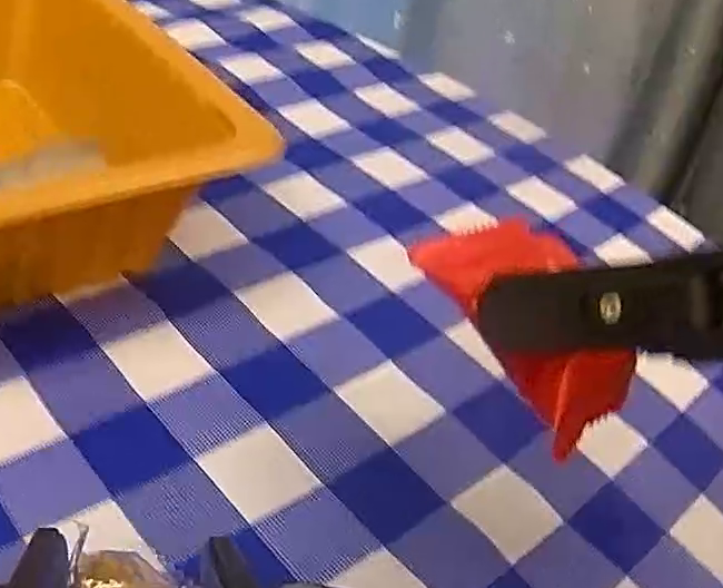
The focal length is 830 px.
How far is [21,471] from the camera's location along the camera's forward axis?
0.218 meters

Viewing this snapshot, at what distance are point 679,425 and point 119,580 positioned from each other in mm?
230

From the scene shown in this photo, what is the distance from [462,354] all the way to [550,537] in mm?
81

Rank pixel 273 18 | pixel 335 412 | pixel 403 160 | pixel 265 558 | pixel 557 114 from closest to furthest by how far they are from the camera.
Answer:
pixel 265 558 < pixel 335 412 < pixel 403 160 < pixel 273 18 < pixel 557 114

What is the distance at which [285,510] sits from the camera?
0.759 feet

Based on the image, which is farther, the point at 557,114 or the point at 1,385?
the point at 557,114

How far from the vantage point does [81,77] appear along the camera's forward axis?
13.53 inches

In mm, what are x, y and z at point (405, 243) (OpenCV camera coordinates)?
(19, -21, 352)

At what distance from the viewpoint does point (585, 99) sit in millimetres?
1170

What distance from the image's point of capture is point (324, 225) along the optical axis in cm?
35.0

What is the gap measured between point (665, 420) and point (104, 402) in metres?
0.204

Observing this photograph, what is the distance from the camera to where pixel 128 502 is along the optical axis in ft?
0.723

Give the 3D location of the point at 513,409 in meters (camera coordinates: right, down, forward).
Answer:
(0.054, 0.039, 0.287)

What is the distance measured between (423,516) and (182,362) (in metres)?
0.093

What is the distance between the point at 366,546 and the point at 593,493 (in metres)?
0.084

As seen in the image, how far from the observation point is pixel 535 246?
215 millimetres

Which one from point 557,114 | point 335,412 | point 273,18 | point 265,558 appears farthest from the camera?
point 557,114

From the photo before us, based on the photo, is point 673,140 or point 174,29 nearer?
point 174,29

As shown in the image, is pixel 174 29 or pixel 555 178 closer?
pixel 555 178

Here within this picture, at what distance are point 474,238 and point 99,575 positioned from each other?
128mm

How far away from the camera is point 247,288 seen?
0.305m

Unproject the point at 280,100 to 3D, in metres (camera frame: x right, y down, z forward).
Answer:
(-0.040, -0.102, 0.433)

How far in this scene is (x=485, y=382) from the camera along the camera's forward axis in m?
0.294
